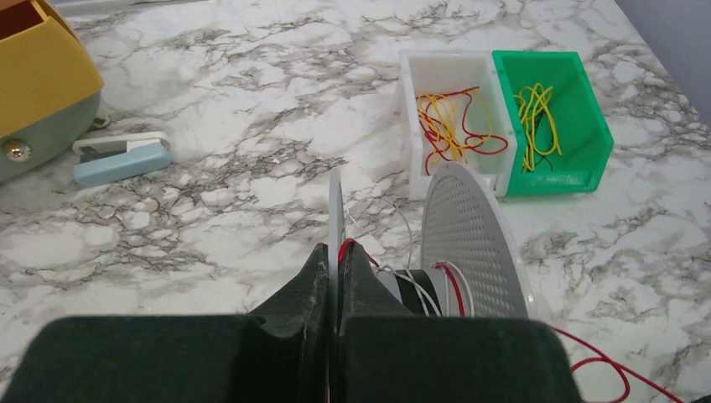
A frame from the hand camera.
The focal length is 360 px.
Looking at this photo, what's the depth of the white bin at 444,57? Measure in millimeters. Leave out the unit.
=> 454
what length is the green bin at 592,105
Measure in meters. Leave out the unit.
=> 0.186
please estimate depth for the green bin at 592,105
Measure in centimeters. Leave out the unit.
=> 44.3
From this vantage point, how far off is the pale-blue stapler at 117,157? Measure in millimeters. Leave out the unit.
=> 416
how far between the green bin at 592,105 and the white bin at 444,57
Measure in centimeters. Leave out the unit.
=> 19.1
